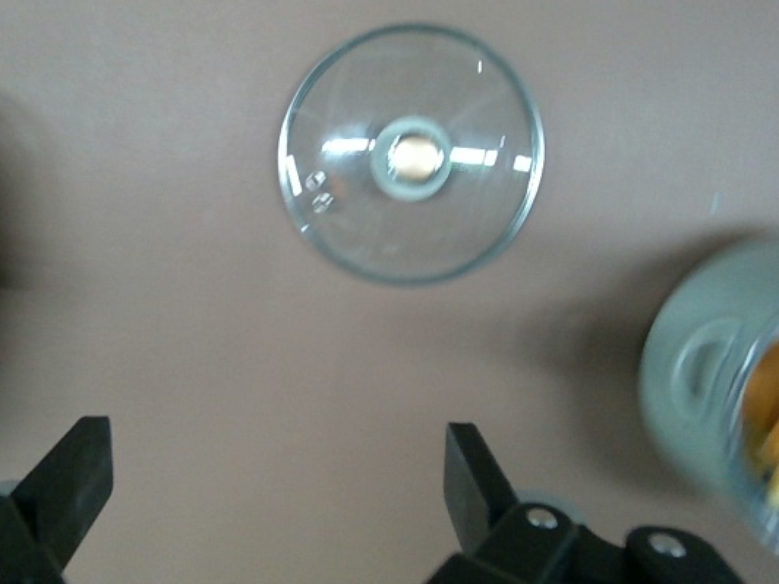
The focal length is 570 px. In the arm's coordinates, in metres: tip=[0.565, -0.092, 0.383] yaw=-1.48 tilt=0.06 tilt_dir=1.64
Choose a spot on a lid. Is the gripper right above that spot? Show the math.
Lid: at (413, 144)
Where the gripper would land: (328, 268)
Error right in the image ≈ 0.081 m
Error up in the image ≈ 0.115 m
Image right, in the arm's axes = (cos(yaw), sin(yaw)) = (cos(-1.48), sin(-1.48)) = (0.091, -0.996)
Image up, in the arm's axes = (-sin(yaw), cos(yaw)) = (0.996, 0.091)
Move = error right · image right + error up · image up = 0.081 · (0.091, -0.996) + 0.115 · (0.996, 0.091) = (0.122, -0.070) m
Target = tip + move = (0.565, -0.092) + (0.122, -0.070) = (0.687, -0.162) m
Distance to move = √(0.122² + (-0.070)²) = 0.141 m
Lined up (within 0.02 m)? 0.141 ≥ 0.02, so no
